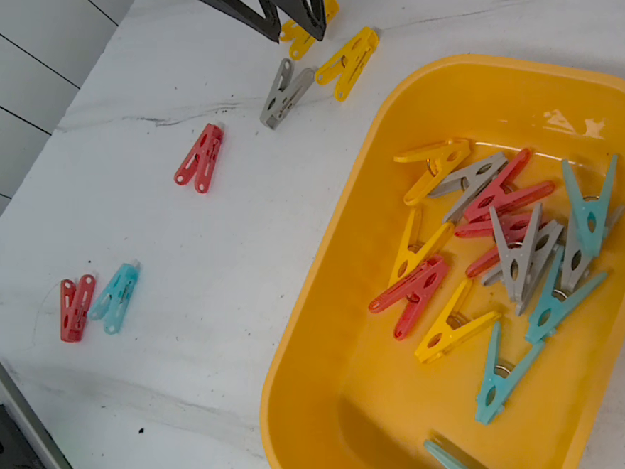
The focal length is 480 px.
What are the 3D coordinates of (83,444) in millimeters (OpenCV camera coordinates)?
(-185, 166, 428)

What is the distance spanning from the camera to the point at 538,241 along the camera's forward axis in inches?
10.42

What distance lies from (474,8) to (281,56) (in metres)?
0.173

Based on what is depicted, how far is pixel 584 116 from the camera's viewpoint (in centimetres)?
25.0

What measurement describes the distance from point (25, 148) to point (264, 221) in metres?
0.386

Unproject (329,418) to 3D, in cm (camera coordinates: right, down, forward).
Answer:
(1.1, 11.1, 30.0)

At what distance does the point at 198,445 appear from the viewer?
36.5cm

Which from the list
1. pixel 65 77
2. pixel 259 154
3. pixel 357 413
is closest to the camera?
pixel 357 413

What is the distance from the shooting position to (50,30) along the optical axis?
0.635 metres

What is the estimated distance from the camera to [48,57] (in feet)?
2.102

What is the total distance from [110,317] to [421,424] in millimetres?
293

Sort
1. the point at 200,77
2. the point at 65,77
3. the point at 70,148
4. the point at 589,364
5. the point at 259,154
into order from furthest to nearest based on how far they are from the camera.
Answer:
the point at 65,77, the point at 70,148, the point at 200,77, the point at 259,154, the point at 589,364

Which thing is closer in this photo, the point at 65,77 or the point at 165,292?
the point at 165,292

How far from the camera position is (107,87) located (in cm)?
58.7

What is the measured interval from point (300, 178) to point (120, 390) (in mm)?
221

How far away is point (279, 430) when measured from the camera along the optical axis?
0.876ft

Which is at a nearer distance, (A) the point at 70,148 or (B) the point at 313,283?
(B) the point at 313,283

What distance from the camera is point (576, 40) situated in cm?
31.2

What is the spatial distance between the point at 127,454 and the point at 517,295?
325mm

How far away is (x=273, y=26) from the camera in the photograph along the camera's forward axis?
1.322 ft

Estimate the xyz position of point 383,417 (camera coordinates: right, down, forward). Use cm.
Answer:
(4.5, 10.9, 29.1)

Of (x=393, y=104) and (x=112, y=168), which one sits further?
(x=112, y=168)

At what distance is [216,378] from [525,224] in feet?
0.819
